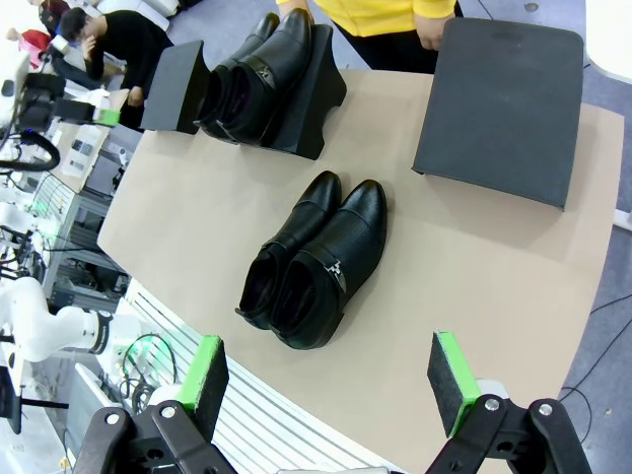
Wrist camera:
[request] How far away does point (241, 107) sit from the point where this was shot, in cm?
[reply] 59.5 centimetres
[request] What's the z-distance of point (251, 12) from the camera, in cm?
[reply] 261.3 centimetres
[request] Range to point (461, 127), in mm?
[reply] 451 millimetres
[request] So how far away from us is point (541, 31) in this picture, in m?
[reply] 0.381 metres
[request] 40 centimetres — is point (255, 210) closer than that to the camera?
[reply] no
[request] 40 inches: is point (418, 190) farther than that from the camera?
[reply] no
